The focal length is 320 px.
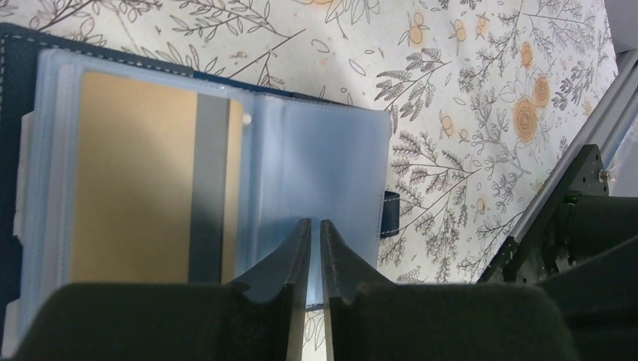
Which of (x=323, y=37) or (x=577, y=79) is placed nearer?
(x=323, y=37)

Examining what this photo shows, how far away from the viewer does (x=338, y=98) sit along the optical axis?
0.170 metres

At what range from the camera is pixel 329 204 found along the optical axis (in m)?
0.151

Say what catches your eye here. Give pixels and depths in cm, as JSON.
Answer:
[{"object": "tan credit card", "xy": [136, 173], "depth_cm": 11.1}, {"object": "card holder", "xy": [332, 144], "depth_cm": 14.8}]

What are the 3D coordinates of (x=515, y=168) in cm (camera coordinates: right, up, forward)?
(16.2, 1.3, 26.7)

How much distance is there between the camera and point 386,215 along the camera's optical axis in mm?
170

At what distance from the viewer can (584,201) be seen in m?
0.278

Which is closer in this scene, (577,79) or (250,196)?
(250,196)

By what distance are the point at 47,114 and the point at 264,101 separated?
0.236 feet

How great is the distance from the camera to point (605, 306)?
8.7 centimetres

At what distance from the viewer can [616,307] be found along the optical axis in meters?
0.085

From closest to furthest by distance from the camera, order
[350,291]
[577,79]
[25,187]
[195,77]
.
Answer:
[350,291] → [25,187] → [195,77] → [577,79]

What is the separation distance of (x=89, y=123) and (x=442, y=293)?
0.116m

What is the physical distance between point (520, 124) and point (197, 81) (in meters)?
0.262

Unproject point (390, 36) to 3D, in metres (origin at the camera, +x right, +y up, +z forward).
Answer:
(0.041, 0.087, 0.190)

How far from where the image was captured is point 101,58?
11.4cm

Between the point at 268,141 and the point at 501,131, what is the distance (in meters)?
0.205

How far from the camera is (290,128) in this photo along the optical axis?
0.139 meters
